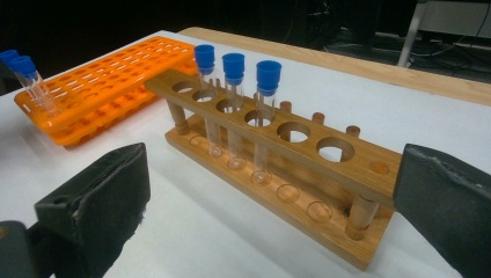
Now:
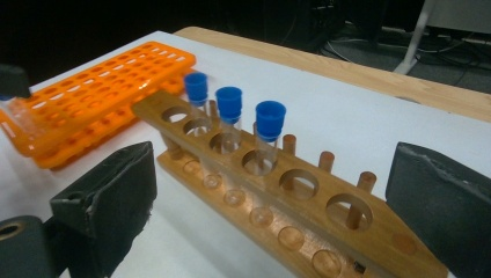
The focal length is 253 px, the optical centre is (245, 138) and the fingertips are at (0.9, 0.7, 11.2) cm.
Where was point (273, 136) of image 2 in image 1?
[270, 89]
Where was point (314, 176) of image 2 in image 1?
[306, 126]
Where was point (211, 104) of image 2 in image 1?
[216, 81]
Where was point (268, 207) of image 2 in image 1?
[267, 170]
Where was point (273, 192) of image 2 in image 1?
[271, 137]
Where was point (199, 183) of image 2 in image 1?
[205, 153]
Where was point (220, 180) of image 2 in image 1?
[224, 150]
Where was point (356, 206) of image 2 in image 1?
[342, 149]
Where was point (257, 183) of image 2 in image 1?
[257, 132]
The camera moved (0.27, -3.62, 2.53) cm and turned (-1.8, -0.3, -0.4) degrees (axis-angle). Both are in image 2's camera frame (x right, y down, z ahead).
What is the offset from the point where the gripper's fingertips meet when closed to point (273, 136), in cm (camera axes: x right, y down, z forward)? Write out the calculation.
In image 1: (270, 89)
Lens distortion: small
Corrected for the turn = (270, 89) rotated by (1.8, 0.3, 0.4) degrees = (272, 81)
Disparity in y = 81 - 136 = -55 px
Pixels from centre = 81 - 138 = -57 px
Depth = (focal length × move down - pixels from centre × move ahead) / disparity = (253 × (-3.62) - (-57) × 2.53) / (-55) = (-915.86 - (-144.21)) / (-55) = -771.65 / (-55) = 14.0 cm
Right of the camera = (x - centre x) × depth / focal length = (273 - 245) × 14.0 / 253 = 1.5 cm
Down from the camera = (y - centre y) × depth / focal length = (136 - 138) × 14.0 / 253 = -0.1 cm
From the fingertips = (right, down, depth) - fingertips = (1.5, -0.1, 14.0) - (0.9, 0.7, 11.2) = (0.6, -0.8, 2.8) cm
Between the fingers? no
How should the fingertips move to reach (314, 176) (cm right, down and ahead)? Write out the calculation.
In image 1: (306, 126)
Lens distortion: small
Corrected for the turn = (306, 126) rotated by (1.8, 0.3, 0.4) degrees = (308, 118)
Disparity in y = 118 - 176 = -58 px
Pixels from centre = 118 - 138 = -20 px
Depth = (focal length × move down - pixels from centre × move ahead) / disparity = (253 × (-3.62) - (-20) × 2.53) / (-58) = (-915.86 - (-50.6)) / (-58) = -865.26 / (-58) = 14.9 cm
Right of the camera = (x - centre x) × depth / focal length = (314 - 245) × 14.9 / 253 = 4.1 cm
Down from the camera = (y - centre y) × depth / focal length = (176 - 138) × 14.9 / 253 = 2.2 cm
From the fingertips = (right, down, depth) - fingertips = (4.1, 2.2, 14.9) - (0.9, 0.7, 11.2) = (3.2, 1.5, 3.7) cm
Between the fingers? no
